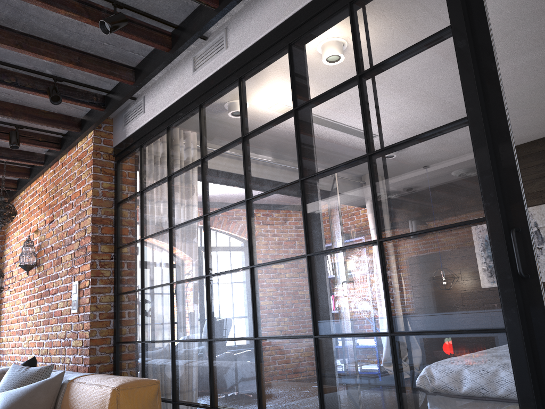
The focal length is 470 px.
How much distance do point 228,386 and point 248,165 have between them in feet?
4.05

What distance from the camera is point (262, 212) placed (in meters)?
2.54

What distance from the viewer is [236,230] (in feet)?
8.85

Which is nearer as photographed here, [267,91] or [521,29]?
[267,91]

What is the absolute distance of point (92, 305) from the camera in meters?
3.68

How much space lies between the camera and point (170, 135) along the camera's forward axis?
341cm

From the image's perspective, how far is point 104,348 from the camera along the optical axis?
3.67 metres

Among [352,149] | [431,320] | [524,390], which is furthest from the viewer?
[352,149]

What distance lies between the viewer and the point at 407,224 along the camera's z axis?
187cm

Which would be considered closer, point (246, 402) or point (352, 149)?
point (352, 149)

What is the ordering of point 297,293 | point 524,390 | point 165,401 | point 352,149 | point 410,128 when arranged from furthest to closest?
1. point 165,401
2. point 297,293
3. point 352,149
4. point 410,128
5. point 524,390

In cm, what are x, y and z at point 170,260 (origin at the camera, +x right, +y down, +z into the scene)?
(-69, 36, 321)

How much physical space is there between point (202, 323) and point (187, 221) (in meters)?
0.67

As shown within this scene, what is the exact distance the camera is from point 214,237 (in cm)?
286

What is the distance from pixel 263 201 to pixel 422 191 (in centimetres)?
95

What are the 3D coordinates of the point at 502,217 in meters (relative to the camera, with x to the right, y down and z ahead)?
(0.78, 0.03, 1.59)

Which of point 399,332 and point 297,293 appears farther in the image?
point 297,293

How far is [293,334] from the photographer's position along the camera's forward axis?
2.27m

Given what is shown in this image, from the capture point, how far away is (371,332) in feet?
6.38

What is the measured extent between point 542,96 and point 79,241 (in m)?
4.34

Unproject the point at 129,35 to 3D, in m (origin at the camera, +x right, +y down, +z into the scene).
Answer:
(-0.85, -1.02, 2.81)

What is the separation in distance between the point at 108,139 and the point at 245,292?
223 centimetres

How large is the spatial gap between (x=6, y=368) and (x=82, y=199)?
157cm
